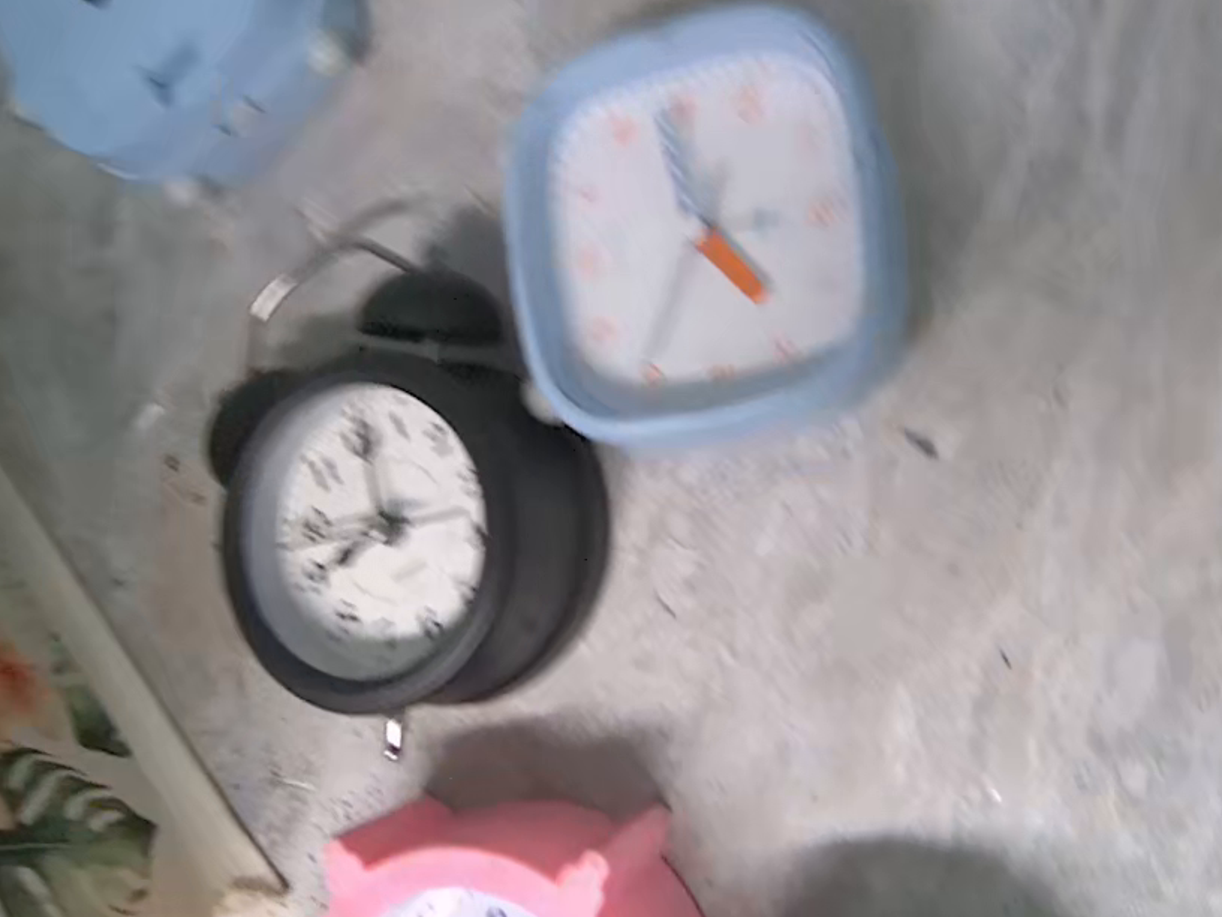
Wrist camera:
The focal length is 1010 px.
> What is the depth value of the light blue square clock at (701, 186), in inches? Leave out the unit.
10.0
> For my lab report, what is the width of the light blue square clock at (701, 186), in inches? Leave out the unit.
3.9
